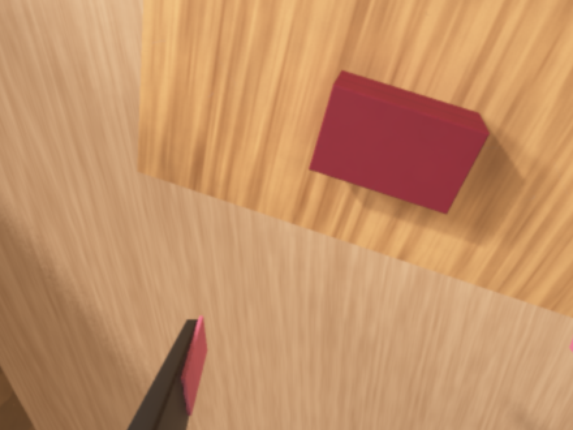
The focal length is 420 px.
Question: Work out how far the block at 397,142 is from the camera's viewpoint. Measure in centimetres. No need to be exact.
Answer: About 22 cm

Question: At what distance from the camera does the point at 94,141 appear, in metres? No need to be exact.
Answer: About 0.32 m

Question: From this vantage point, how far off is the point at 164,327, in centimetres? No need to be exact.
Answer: About 40 cm

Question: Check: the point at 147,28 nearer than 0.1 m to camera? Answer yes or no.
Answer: No

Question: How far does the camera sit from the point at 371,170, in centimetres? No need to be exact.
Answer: About 24 cm

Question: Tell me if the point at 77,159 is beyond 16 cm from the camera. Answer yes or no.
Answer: Yes

